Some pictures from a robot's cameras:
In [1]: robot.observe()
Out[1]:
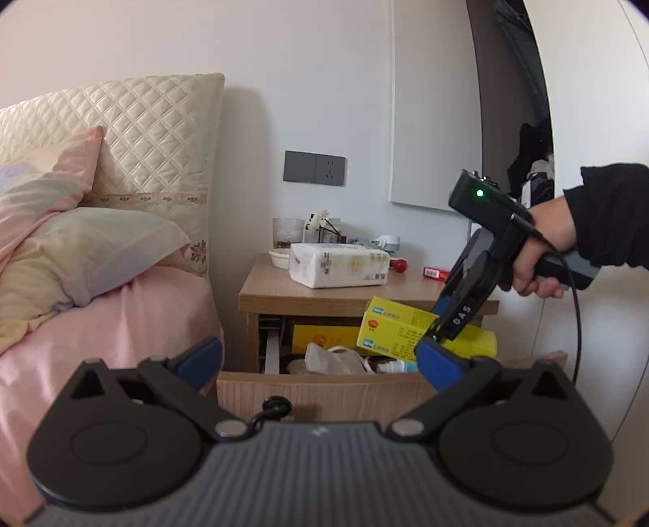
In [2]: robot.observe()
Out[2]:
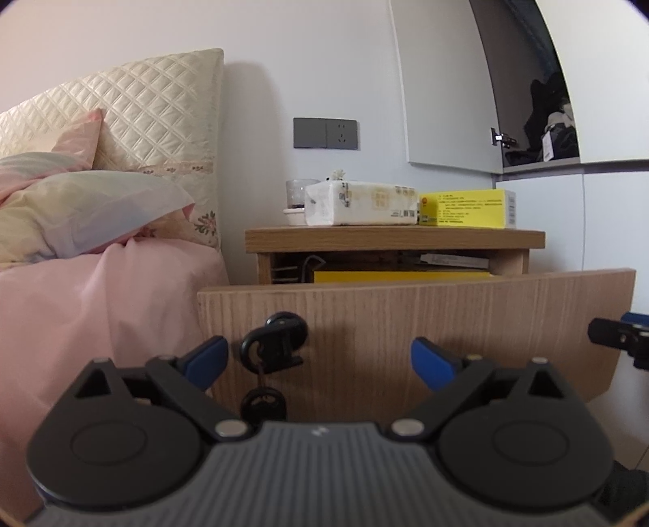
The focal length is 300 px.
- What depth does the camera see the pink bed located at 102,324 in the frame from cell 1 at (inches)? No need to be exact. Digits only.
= 10
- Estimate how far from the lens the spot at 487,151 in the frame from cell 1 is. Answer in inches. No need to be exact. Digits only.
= 35
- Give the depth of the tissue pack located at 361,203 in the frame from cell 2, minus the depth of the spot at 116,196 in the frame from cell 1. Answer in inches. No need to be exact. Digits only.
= -8
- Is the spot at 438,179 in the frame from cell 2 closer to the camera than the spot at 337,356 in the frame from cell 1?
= No
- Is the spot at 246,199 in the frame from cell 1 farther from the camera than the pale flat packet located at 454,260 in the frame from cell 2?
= Yes
